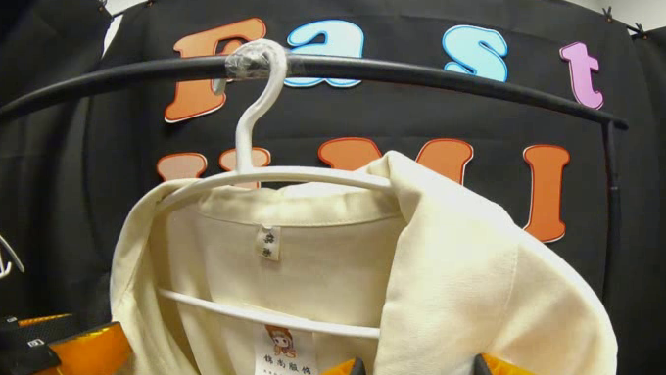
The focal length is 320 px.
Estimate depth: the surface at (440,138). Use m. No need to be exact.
about 0.74 meters
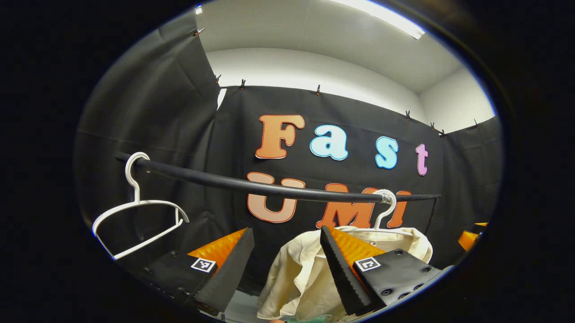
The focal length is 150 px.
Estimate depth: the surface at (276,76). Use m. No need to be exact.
about 1.17 meters
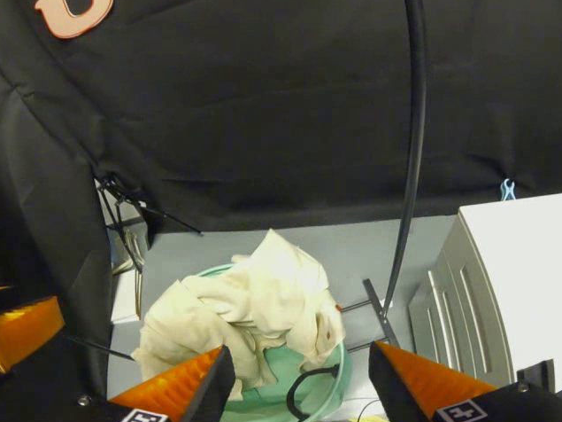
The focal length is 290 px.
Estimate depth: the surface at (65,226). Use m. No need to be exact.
about 0.90 meters
